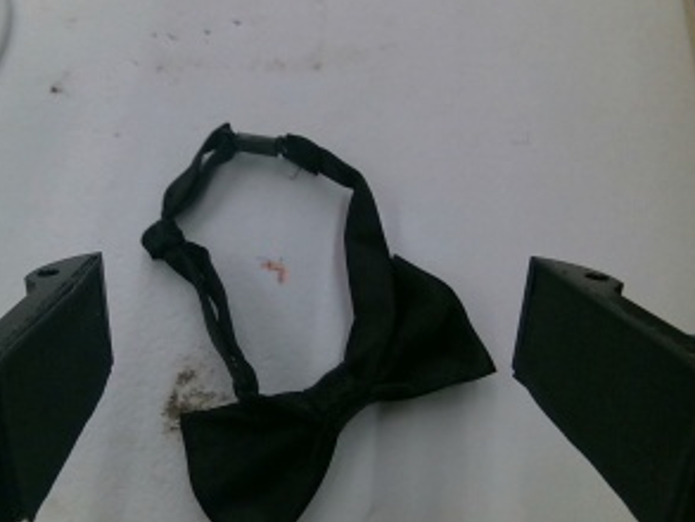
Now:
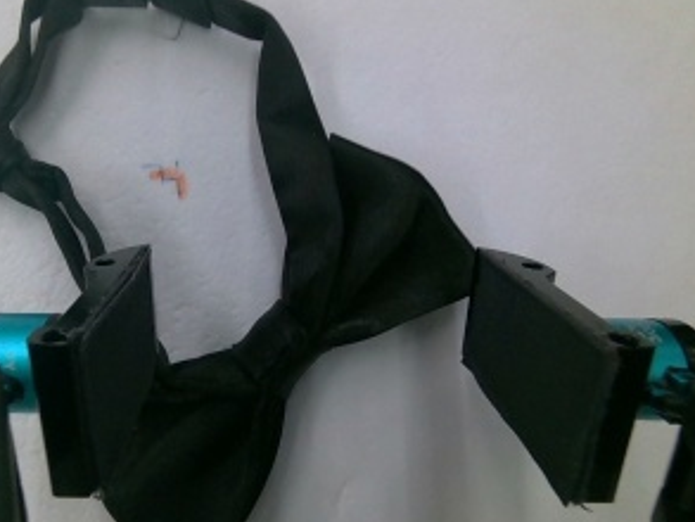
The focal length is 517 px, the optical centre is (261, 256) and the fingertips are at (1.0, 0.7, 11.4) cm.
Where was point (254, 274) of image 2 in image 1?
[326, 343]
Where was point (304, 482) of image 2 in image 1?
[342, 506]
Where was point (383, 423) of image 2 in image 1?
[408, 470]
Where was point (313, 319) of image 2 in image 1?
[366, 376]
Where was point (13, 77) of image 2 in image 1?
[185, 187]
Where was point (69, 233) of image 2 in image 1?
[205, 296]
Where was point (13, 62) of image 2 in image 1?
[187, 178]
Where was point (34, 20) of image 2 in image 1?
[206, 153]
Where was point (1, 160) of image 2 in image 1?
[169, 238]
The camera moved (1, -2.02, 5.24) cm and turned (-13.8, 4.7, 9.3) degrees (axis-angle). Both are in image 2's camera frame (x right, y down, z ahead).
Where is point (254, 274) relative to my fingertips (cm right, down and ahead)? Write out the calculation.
In image 1: (326, 343)
Lens distortion: small
Without the rotation = (326, 343) rotated by (13.8, -4.7, -9.3) degrees = (286, 210)
Disparity in y = 210 - 274 = -64 px
Pixels from centre = 210 - 256 = -46 px
Depth = (focal length * move down - pixels from centre * move ahead) / disparity = (517 * (-2.02) - (-46) * 5.24) / (-64) = (-1044.34 - (-241.04)) / (-64) = -803.3 / (-64) = 12.6 cm
Right of the camera = (x - centre x) * depth / focal length = (254 - 261) * 12.6 / 517 = -0.2 cm
Down from the camera = (y - centre y) * depth / focal length = (274 - 256) * 12.6 / 517 = 0.4 cm
From the fingertips = (right, down, depth) - fingertips = (-0.2, 0.4, 12.6) - (1.0, 0.7, 11.4) = (-1.2, -0.3, 1.2) cm
Would the fingertips close on that exact spot? maybe
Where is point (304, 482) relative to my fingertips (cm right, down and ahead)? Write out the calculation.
In image 1: (342, 506)
Lens distortion: small
Without the rotation = (342, 506) rotated by (13.8, -4.7, -9.3) degrees = (321, 353)
Disparity in y = 353 - 482 = -129 px
Pixels from centre = 353 - 256 = 97 px
Depth = (focal length * move down - pixels from centre * move ahead) / disparity = (517 * (-2.02) - 97 * 5.24) / (-129) = (-1044.34 - 508.28) / (-129) = -1552.62 / (-129) = 12.0 cm
Right of the camera = (x - centre x) * depth / focal length = (304 - 261) * 12.0 / 517 = 1.0 cm
Down from the camera = (y - centre y) * depth / focal length = (482 - 256) * 12.0 / 517 = 5.2 cm
From the fingertips = (right, down, depth) - fingertips = (1.0, 5.2, 12.0) - (1.0, 0.7, 11.4) = (0.0, 4.5, 0.6) cm
Would the fingertips close on that exact spot? no
